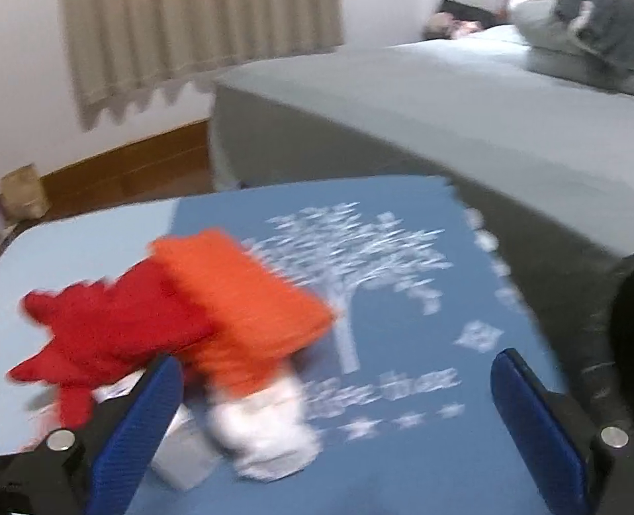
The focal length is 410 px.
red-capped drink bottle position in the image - no red-capped drink bottle visible
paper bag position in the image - (26, 189)
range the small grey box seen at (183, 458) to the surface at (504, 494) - 17 cm
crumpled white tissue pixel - (264, 431)
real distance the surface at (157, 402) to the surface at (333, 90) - 110 cm
